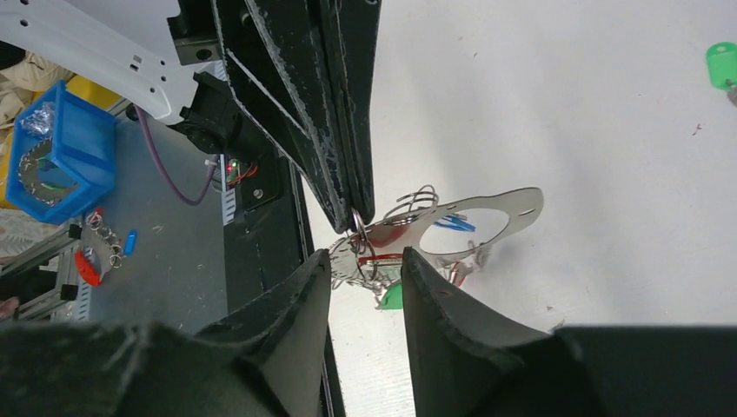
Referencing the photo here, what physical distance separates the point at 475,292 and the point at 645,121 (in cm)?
22.9

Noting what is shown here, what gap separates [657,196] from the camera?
330mm

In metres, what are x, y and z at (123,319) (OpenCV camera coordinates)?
(-0.407, 0.179, 0.617)

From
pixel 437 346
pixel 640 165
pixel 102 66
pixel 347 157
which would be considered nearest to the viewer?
pixel 437 346

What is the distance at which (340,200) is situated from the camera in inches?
5.31

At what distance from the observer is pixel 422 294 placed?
0.10 metres

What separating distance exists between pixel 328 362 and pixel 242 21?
0.38 metres

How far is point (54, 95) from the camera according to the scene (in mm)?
749

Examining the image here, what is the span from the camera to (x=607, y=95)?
374 millimetres

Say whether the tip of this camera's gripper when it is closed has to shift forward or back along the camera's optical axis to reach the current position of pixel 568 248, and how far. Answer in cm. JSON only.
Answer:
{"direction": "forward", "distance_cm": 20.1}

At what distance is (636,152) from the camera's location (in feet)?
1.14

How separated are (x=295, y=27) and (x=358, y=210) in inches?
2.52

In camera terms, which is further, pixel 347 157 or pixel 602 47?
pixel 602 47

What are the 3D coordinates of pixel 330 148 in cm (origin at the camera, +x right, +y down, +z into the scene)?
(-1.3, -2.1, 12.7)

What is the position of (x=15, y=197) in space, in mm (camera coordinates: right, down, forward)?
(-677, -27, 711)

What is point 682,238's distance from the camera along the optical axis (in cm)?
31.4

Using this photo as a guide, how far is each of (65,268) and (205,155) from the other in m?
0.40

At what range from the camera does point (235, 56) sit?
0.462ft

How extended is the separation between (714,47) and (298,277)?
0.44m

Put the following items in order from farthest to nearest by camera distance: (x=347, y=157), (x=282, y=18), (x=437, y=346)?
(x=347, y=157), (x=282, y=18), (x=437, y=346)

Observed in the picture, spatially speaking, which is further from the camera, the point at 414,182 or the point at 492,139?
the point at 414,182

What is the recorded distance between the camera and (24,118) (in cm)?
76.8

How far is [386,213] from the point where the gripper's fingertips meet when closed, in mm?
301

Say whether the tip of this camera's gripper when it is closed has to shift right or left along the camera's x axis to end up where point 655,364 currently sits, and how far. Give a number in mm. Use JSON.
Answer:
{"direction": "right", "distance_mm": 25}

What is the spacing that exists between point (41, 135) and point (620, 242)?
3.318ft

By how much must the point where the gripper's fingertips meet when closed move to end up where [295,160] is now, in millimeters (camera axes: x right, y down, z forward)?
(-29, -39, 5)
